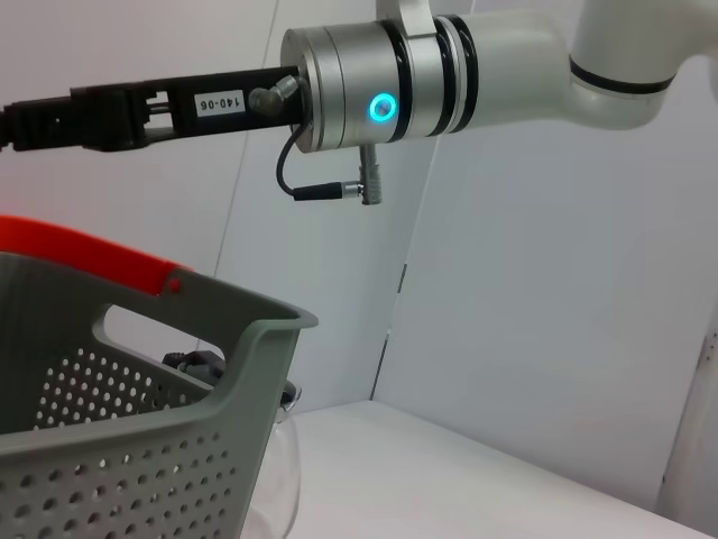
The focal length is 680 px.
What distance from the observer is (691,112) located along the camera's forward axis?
0.851 m

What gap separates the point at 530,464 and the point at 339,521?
1.284 ft

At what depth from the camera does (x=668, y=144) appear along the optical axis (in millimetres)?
860

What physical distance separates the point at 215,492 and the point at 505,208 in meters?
0.712

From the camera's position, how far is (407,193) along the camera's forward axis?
95.5cm

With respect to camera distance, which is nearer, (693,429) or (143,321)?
(143,321)

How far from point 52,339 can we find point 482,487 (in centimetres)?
49.3

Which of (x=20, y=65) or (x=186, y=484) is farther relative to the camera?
(x=20, y=65)

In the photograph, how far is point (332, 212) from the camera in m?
0.808

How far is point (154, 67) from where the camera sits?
0.543 meters

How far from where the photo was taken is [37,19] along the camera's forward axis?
0.455 m

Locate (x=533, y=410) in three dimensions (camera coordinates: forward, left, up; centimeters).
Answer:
(91.3, -24.1, -18.1)

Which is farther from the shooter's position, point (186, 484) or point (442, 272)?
point (442, 272)

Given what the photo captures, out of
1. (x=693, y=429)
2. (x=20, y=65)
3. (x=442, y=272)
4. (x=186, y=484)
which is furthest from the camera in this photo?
(x=442, y=272)

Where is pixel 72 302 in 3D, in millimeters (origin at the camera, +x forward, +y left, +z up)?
(459, 186, -19)

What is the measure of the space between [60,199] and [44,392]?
13.9cm

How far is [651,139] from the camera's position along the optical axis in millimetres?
869

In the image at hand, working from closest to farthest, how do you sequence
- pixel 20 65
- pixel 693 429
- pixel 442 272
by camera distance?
pixel 20 65 < pixel 693 429 < pixel 442 272

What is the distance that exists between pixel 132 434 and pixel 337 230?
23.37 inches

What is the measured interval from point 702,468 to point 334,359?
0.468 m

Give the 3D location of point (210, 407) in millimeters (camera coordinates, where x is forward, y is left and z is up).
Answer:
(284, 59, -55)

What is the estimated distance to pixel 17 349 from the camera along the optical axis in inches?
18.13

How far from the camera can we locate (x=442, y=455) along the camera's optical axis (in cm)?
83.7
